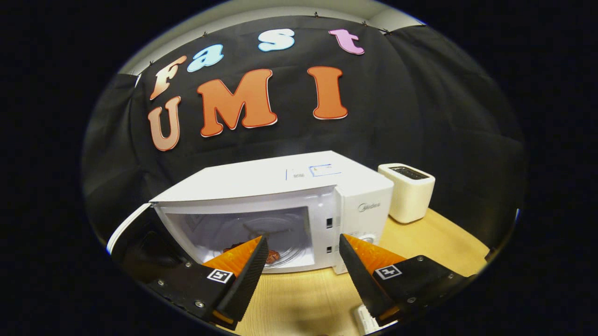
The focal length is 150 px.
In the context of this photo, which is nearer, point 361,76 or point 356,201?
point 356,201

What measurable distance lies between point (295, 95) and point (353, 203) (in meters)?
0.565

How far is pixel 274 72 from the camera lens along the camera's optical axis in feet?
1.655

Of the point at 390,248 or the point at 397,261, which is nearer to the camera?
the point at 397,261

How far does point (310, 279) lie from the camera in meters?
0.237

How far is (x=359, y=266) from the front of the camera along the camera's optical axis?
82mm

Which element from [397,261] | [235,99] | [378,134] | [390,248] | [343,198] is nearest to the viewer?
[397,261]

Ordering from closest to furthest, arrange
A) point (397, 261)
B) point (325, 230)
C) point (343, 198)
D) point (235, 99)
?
point (397, 261) → point (343, 198) → point (325, 230) → point (235, 99)

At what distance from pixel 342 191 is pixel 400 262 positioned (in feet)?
0.413

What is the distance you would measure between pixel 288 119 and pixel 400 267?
627 mm

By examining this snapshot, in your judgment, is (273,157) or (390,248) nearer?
(390,248)

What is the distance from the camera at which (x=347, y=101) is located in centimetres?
58.9

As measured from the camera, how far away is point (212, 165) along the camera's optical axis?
0.627m

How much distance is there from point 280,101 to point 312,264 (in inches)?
25.09

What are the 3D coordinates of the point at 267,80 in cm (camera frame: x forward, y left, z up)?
(51.4, 13.7, 43.9)

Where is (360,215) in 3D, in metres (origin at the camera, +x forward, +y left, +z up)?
(0.189, -0.086, -0.071)

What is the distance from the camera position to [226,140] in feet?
1.926

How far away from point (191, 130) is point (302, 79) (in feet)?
1.914

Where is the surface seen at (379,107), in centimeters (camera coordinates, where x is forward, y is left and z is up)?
(59.9, -39.1, 36.0)

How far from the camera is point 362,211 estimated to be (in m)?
0.187

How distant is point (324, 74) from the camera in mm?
538

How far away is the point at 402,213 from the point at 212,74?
100.6cm

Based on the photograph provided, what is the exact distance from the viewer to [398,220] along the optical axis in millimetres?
380
